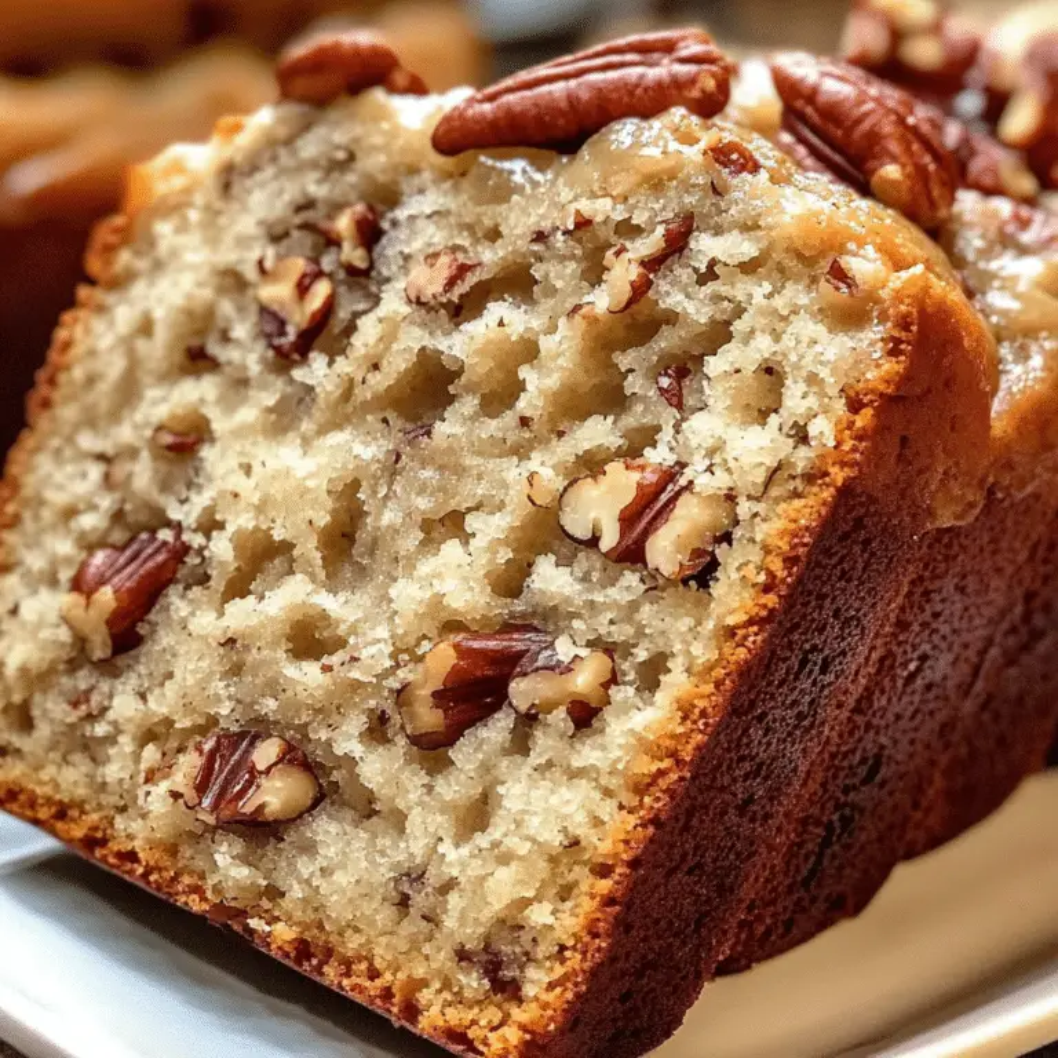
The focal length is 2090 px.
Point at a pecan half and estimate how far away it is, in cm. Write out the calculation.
Pixel: (590, 92)
Endpoints: (433, 137), (728, 59)
Apparent span = √((728 − 433)² + (137 − 59)²) = 305 px
True span ≈ 3.0 cm
Depth = focal length × true span / apparent span = 2090 × 3.0 / 305 = 20.6 cm
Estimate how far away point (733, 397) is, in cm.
18.9
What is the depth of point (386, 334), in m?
0.211
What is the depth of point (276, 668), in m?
0.204
